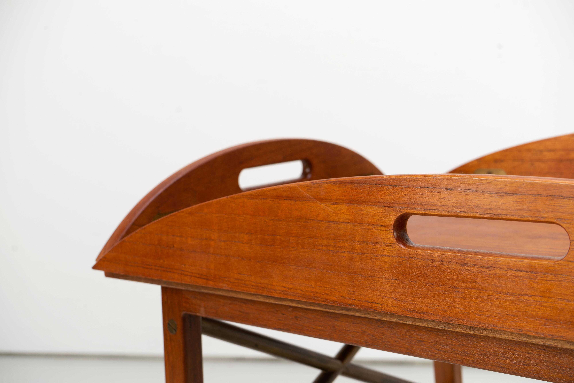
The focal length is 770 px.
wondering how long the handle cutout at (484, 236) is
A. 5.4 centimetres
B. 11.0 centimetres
B
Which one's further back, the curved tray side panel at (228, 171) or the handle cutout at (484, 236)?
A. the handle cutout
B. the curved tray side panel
B
